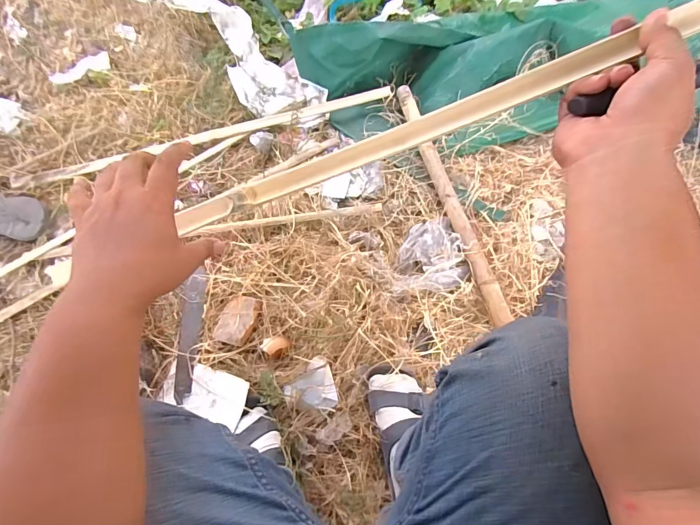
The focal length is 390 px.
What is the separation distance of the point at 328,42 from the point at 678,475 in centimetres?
104.4

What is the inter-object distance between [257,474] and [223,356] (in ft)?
1.352

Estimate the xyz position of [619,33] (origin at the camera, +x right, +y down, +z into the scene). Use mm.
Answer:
(216, -183, 333)

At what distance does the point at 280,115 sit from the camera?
974 millimetres

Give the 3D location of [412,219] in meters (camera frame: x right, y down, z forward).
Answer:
(0.132, -0.090, 0.844)

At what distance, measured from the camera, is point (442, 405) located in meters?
0.372

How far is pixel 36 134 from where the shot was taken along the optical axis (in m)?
0.984

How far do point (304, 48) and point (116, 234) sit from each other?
872mm

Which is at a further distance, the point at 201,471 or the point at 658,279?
the point at 201,471

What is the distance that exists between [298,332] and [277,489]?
0.393 m

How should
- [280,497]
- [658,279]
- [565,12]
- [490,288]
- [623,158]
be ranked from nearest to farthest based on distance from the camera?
[658,279] < [623,158] < [280,497] < [490,288] < [565,12]

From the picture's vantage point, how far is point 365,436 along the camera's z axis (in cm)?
67.6

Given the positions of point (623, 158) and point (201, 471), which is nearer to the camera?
point (623, 158)

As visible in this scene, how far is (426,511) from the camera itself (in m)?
0.346

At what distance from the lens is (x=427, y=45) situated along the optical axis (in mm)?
1016

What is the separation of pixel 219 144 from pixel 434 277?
0.617 m

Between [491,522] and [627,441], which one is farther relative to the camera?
[491,522]

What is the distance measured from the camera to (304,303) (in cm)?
77.3

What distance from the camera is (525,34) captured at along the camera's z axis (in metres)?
0.944

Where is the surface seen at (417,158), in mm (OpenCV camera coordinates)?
(156, -243, 938)

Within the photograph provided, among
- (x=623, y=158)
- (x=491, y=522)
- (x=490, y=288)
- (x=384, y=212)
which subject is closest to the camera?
(x=623, y=158)

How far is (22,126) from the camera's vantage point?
99.2 cm

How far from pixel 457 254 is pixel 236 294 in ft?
1.505
